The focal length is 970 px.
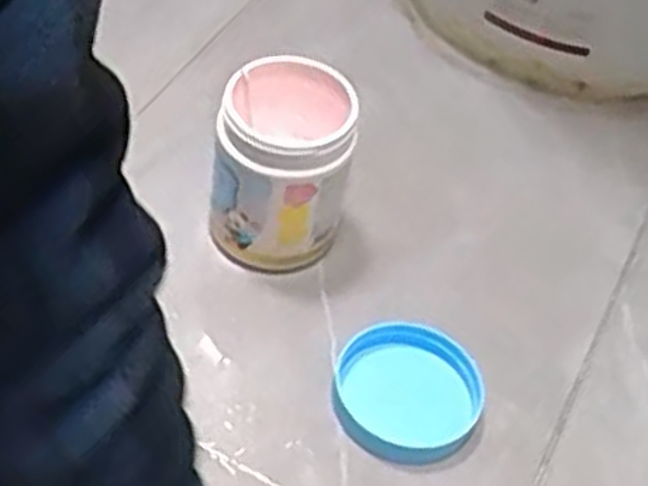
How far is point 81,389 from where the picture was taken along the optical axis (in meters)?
0.200

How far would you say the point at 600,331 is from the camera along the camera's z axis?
2.238 feet

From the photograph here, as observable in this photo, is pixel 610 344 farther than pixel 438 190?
No

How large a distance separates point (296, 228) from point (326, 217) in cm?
4.4

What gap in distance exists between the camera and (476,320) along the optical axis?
715mm

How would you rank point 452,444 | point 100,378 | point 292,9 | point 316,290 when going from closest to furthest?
point 100,378 < point 452,444 < point 316,290 < point 292,9

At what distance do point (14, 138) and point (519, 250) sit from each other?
21.77 inches

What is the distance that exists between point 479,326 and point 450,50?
0.258 metres

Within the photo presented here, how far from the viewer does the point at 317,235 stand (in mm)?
689

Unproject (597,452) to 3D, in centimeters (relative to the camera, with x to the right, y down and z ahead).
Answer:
(17.7, 13.7, 65.4)

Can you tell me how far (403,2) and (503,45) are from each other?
12.0 centimetres

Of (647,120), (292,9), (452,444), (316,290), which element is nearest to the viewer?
(452,444)

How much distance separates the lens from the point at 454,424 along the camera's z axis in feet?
2.063

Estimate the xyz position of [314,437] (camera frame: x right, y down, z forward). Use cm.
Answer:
(-0.6, 12.5, 62.3)

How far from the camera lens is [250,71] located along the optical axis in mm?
635

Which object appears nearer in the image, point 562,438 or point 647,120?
point 562,438

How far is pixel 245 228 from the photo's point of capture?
669 millimetres

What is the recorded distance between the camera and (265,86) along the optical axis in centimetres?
65.0

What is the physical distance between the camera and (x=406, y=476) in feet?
2.023

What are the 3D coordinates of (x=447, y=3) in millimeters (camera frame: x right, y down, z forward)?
(104, -204, 859)

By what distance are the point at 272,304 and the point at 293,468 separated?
0.413ft

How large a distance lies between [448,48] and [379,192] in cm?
15.5
